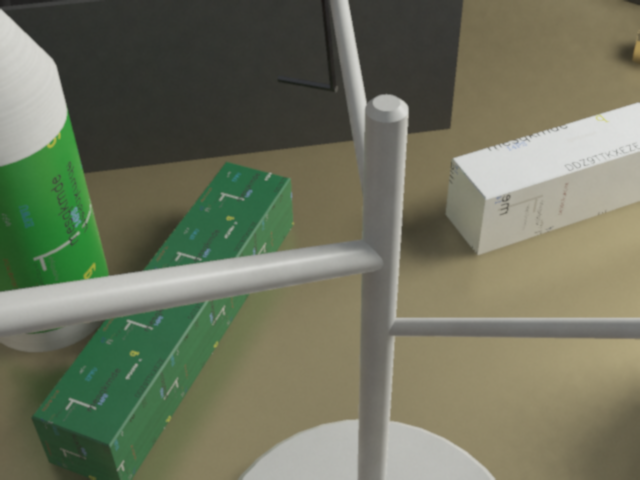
> I need to know which is nearer the camera, the spot at pixel (596, 122) or the box at (161, 345). Answer in a sentence.
Between the box at (161, 345) and the spot at pixel (596, 122), the nearer to the camera turns out to be the box at (161, 345).
> Tell me how far it is between the spot at pixel (505, 175) and the box at (161, 345). Roughly is fine. Answer in a sentence.
Between the spot at pixel (505, 175) and the box at (161, 345), the distance is 8 inches.
> What's the distance from my viewpoint to the spot at pixel (619, 228)? Roughly is fine. Answer in a sentence.
The estimated depth of the spot at pixel (619, 228) from the camera is 22 inches.
